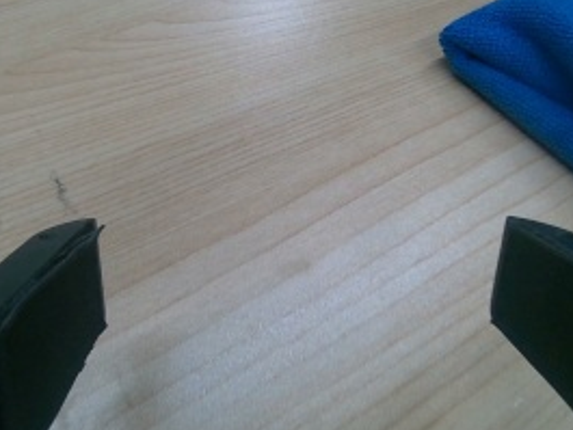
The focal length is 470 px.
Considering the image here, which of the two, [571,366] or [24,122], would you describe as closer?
[571,366]

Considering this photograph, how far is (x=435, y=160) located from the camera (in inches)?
6.61

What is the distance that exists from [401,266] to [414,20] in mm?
119

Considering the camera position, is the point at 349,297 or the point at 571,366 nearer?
the point at 571,366

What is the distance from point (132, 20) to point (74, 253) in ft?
0.48

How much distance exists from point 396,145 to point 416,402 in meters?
0.09

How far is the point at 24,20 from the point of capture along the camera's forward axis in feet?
0.61

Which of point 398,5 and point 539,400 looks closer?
point 539,400

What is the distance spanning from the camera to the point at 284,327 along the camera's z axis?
132 mm

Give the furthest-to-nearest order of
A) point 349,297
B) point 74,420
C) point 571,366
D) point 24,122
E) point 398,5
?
point 398,5
point 24,122
point 349,297
point 74,420
point 571,366

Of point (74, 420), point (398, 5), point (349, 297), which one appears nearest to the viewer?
point (74, 420)

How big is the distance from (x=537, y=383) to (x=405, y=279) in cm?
4.3

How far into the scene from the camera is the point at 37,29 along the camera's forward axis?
18.5 centimetres

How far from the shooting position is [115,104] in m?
0.17

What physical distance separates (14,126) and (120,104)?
0.04 metres

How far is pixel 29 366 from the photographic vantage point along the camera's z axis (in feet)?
0.21

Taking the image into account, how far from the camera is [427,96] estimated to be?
184 mm

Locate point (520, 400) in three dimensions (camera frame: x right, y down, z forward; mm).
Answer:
(61, 49, 129)

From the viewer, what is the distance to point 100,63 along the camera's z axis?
0.583 feet

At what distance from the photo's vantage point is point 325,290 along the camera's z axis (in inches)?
5.47

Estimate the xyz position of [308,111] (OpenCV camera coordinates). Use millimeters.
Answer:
(8, -38, 174)

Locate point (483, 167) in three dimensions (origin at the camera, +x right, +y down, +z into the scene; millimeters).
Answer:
(68, -17, 168)

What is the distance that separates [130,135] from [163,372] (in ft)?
0.27
